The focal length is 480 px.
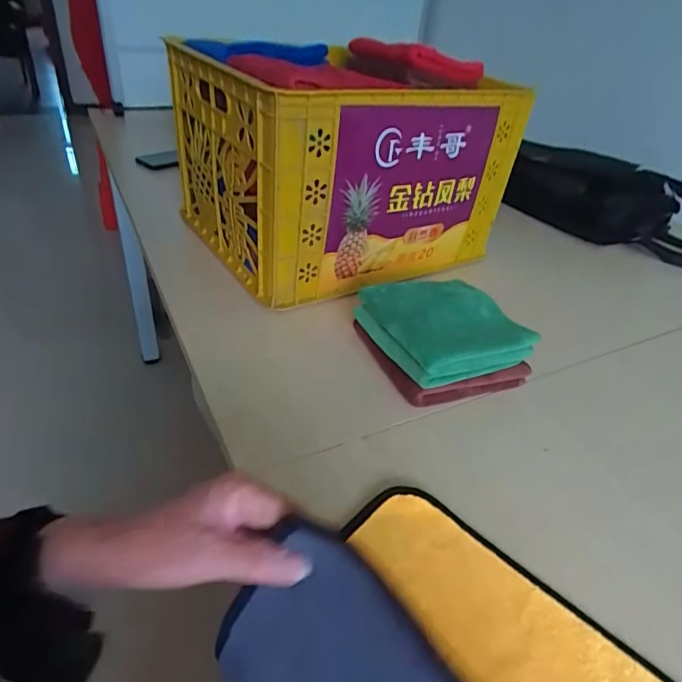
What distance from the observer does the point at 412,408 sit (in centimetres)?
56.0

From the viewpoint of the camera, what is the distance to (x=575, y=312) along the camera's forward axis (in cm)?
76.3

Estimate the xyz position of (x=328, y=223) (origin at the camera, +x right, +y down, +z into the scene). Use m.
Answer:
(-0.017, -0.167, 0.679)

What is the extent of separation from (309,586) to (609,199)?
1.166 meters

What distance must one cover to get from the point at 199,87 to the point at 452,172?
1.375 ft

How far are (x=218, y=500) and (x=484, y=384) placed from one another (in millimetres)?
394

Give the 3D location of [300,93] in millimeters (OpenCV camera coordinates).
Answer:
(-48, -301, 582)

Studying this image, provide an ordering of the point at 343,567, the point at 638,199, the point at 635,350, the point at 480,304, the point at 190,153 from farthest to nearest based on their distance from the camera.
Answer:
the point at 638,199 > the point at 190,153 > the point at 635,350 > the point at 480,304 > the point at 343,567

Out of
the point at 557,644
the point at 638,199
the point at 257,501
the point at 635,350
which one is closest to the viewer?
the point at 257,501

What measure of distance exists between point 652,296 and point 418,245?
1.457 feet

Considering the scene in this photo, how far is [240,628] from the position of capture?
28.8 cm

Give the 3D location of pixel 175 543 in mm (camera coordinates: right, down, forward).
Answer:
(-89, 109, 261)

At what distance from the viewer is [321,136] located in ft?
2.000

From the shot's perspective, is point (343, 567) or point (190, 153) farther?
point (190, 153)

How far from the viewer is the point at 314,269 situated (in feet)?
2.321

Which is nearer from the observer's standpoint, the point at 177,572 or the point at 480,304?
the point at 177,572

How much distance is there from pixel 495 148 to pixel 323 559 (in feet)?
2.505

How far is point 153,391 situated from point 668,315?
1816 millimetres

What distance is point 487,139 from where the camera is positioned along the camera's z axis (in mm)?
791

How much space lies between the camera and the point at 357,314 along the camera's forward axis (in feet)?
2.123

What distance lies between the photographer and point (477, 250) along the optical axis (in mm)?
961

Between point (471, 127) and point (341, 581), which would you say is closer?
point (341, 581)

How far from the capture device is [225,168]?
0.731 meters
